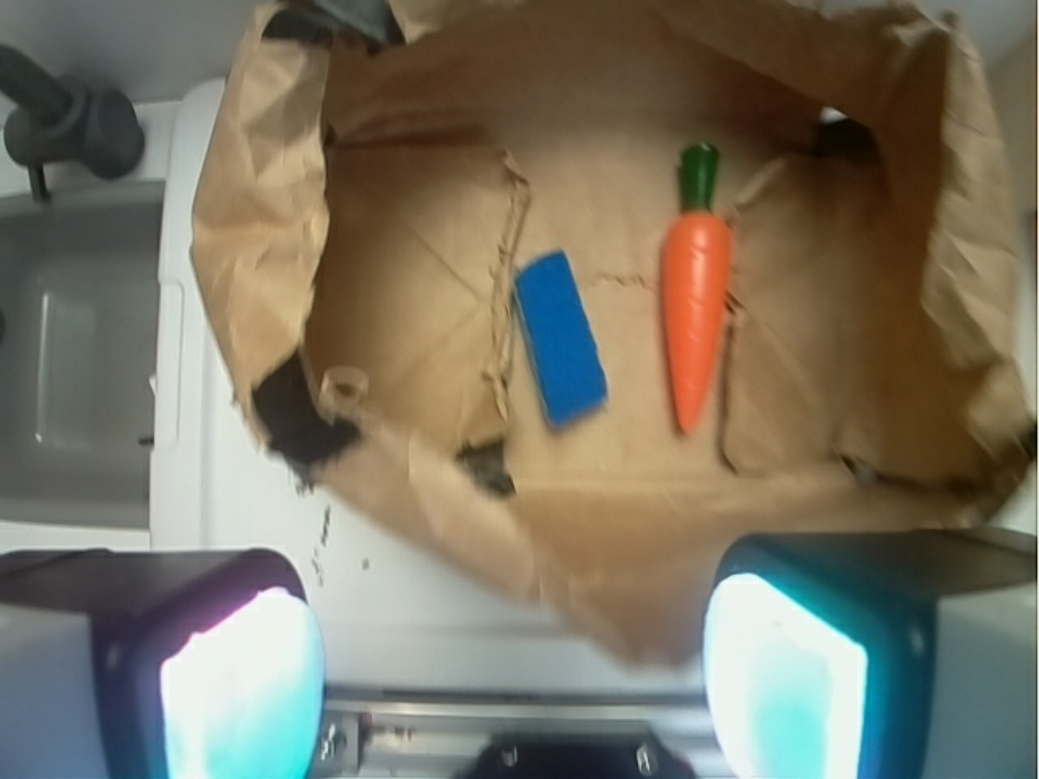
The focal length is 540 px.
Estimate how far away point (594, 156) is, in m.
0.254
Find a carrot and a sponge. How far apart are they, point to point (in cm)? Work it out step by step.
Carrot: pixel (695, 317), depth ≈ 23.3 cm
Sponge: pixel (560, 338), depth ≈ 23.0 cm
Gap across the image ≈ 6.1 cm
Depth gap = 23.3 − 23.0 = 0.3 cm
Distance = √(gap across the image² + depth gap²) = √(6.1² + 0.3²) = 6.1 cm
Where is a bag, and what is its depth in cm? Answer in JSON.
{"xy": [909, 195], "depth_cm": 18.8}
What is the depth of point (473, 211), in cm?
25.1
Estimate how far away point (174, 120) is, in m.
0.277
